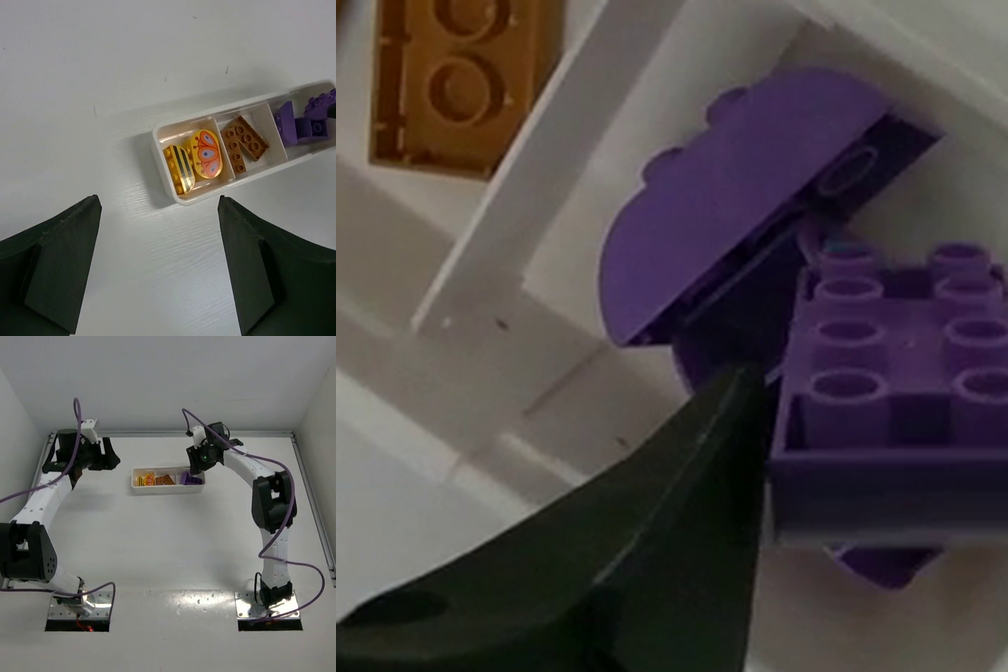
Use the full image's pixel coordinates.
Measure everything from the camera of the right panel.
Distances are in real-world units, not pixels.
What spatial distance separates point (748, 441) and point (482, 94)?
126mm

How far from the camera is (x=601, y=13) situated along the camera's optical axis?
0.608 feet

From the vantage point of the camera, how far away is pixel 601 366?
0.236 metres

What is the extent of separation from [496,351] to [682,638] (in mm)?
135

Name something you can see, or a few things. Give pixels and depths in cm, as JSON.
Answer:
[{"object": "purple brick", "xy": [910, 351], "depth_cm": 14.1}]

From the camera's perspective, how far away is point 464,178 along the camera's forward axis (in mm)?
227

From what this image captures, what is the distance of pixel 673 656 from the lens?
8.8 centimetres

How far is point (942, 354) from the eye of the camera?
0.453 feet

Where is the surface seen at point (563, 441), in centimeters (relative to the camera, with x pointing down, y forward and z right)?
(1.8, 20.7, -1.8)

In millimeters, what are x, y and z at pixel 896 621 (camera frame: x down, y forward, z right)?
(50, 202, 39)

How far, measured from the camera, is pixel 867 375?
0.429ft

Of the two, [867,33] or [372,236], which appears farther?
[372,236]

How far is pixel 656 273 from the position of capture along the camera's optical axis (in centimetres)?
19.8

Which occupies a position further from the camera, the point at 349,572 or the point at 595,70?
the point at 349,572

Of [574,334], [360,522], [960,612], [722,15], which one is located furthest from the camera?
[360,522]

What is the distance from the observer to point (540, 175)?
0.692ft

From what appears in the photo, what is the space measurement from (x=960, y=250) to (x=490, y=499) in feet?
0.270
